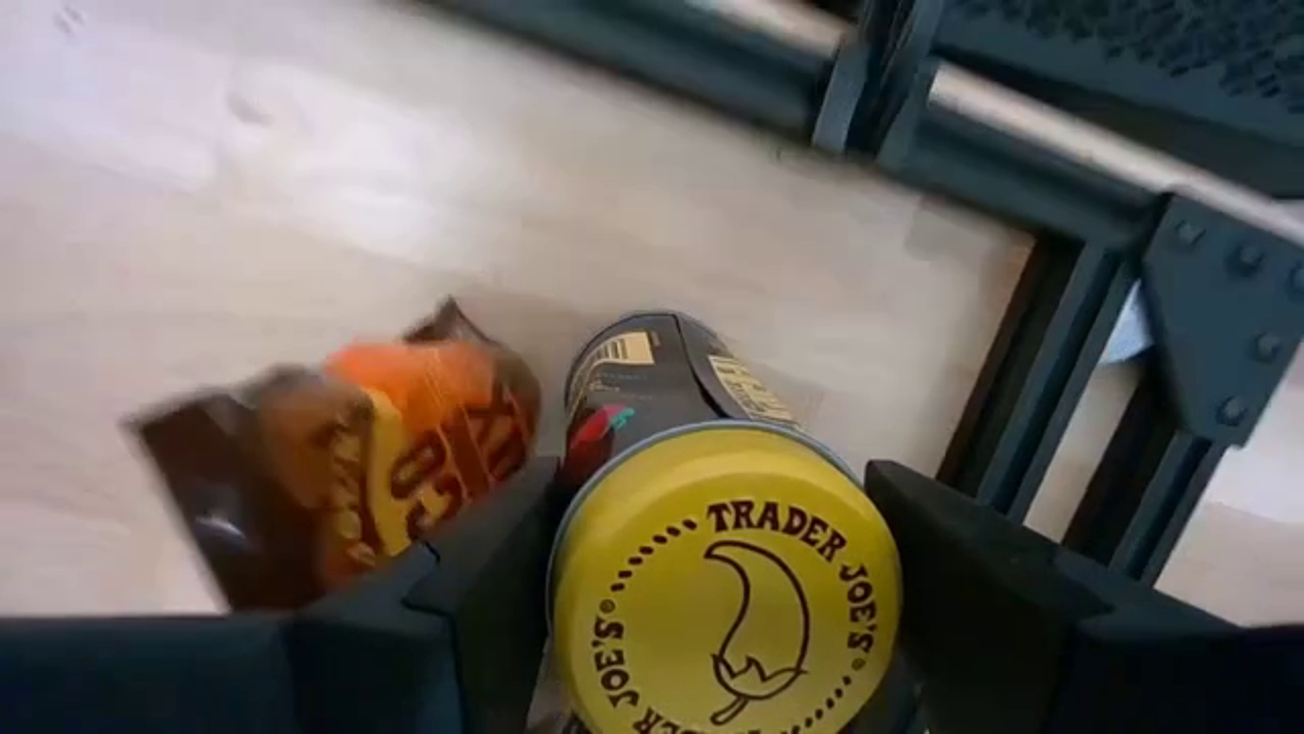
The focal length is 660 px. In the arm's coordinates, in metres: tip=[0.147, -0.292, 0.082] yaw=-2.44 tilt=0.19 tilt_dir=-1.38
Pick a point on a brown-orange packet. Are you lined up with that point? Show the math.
Brown-orange packet: pixel (347, 480)
Spot straight below the gripper: (718, 480)
Offset right in the image ≈ -0.053 m
Offset up in the image ≈ 0.007 m
Image right, in the arm's axes = (cos(yaw), sin(yaw)) = (cos(-2.44), sin(-2.44)) = (-0.764, -0.645)
Image up, in the arm's axes = (-sin(yaw), cos(yaw)) = (0.645, -0.764)
Move = offset right × image right + offset up × image up = -0.053 × (-0.764, -0.645) + 0.007 × (0.645, -0.764) = (0.045, 0.029) m
Goal = tip + move = (0.147, -0.292) + (0.045, 0.029) = (0.192, -0.263) m
Length of the move = √(0.045² + 0.029²) = 0.054 m
Lined up (within 0.02 m)? 0.054 ≥ 0.02, so no
